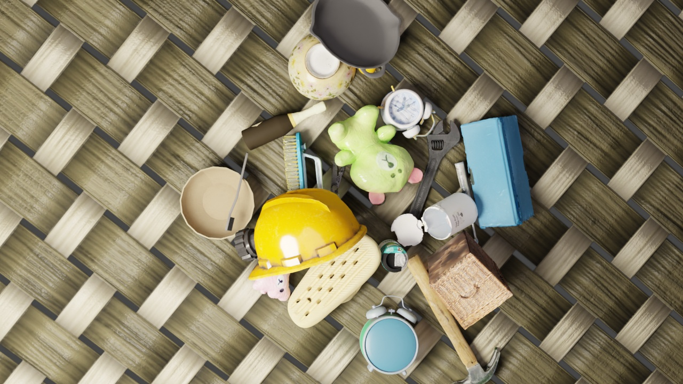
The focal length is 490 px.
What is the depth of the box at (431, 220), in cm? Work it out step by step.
Endpoints: (397, 237), (476, 205)
Actual size ≈ 18.2 cm
Apparent size = √((476 − 397)² + (237 − 205)²) = 85 px
Distance from the camera = focal length × actual size / apparent size = 490 × 18.2 / 85 = 104.9 cm
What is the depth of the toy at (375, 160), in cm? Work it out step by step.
Endpoints: (333, 123), (382, 203)
Actual size ≈ 19.6 cm
Apparent size = √((382 − 333)² + (203 − 123)²) = 94 px
Distance from the camera = focal length × actual size / apparent size = 490 × 19.6 / 94 = 102.2 cm
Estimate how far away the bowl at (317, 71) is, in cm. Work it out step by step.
Endpoints: (293, 48), (346, 89)
Actual size ≈ 13.9 cm
Apparent size = √((346 − 293)² + (89 − 48)²) = 67 px
Distance from the camera = focal length × actual size / apparent size = 490 × 13.9 / 67 = 101.7 cm
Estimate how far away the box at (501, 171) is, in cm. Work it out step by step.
Endpoints: (486, 118), (506, 227)
Actual size ≈ 24.0 cm
Apparent size = √((506 − 486)² + (227 − 118)²) = 111 px
Distance from the camera = focal length × actual size / apparent size = 490 × 24.0 / 111 = 105.9 cm
